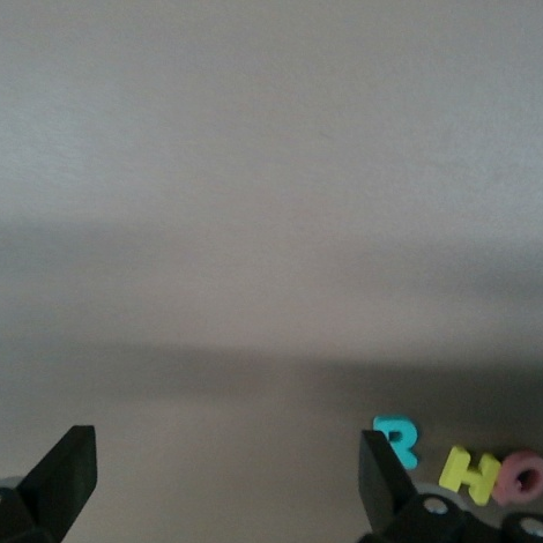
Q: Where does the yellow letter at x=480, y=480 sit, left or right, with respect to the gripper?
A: right
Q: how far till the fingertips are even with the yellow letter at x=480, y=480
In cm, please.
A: ~10.8 centimeters
